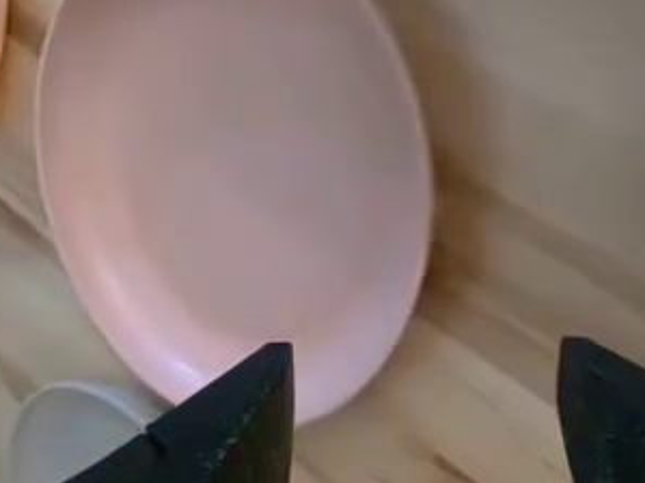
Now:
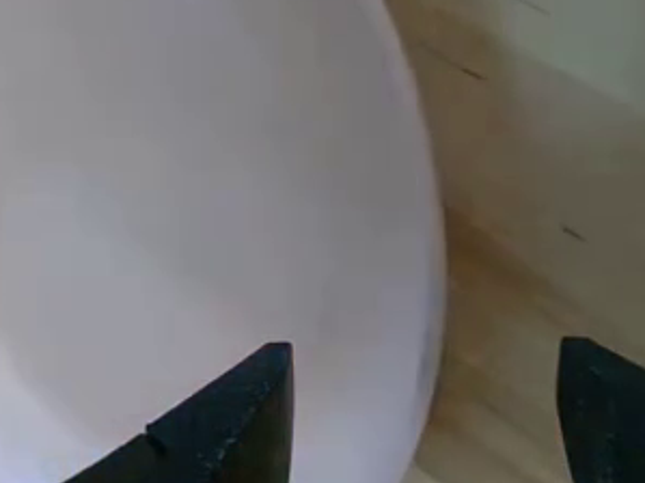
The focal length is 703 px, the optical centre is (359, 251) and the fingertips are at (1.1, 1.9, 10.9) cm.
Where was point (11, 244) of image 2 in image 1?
[174, 204]
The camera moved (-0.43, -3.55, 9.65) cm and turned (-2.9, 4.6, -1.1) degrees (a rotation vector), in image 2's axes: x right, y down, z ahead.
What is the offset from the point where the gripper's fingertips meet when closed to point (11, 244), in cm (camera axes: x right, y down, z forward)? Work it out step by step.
In image 1: (174, 204)
Lens distortion: small
Without the rotation = (174, 204) rotated by (2.9, -4.6, 1.1) degrees = (112, 162)
Shift in x = 112 - 11 = 101 px
Pixels from centre = 112 - 359 = -247 px
Depth = (focal length · move right - pixels from centre · move ahead) / shift = (703 · (-0.43) - (-247) · 9.65) / 101 = (-302.29 - (-2383.55)) / 101 = 2081.26 / 101 = 20.6 cm
Right of the camera = (x - centre x) · depth / focal length = (11 - 359) · 20.6 / 703 = -10.2 cm
Down from the camera = (y - centre y) · depth / focal length = (244 - 251) · 20.6 / 703 = -0.2 cm
Offset = (right, down, depth) - fingertips = (-10.2, -0.2, 20.6) - (1.1, 1.9, 10.9) = (-11.3, -2.1, 9.7) cm
Is that point where the fingertips would close? no
